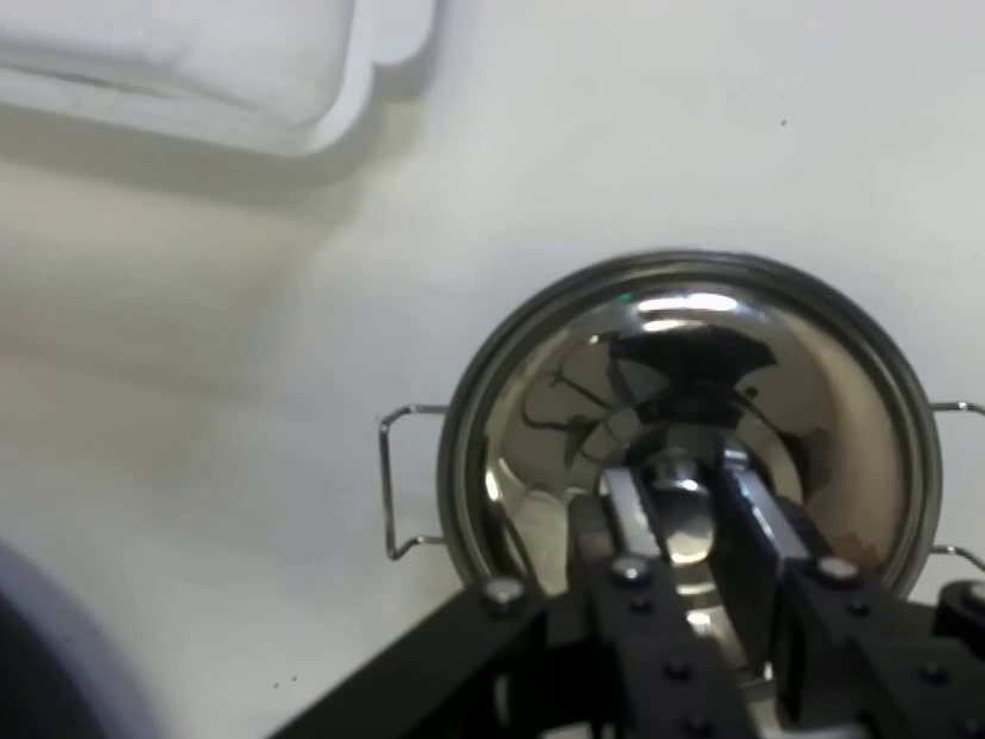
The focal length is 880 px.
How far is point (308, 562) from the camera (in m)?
0.24
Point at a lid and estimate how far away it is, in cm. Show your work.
Pixel: (678, 345)
Edge pixels: (448, 421), (932, 421)
Apparent span = 932 − 448 = 484 px
True span ≈ 10.3 cm
Distance from the camera = focal length × true span / apparent span = 880 × 10.3 / 484 = 18.7 cm
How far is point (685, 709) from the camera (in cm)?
9.2
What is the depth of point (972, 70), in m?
0.18
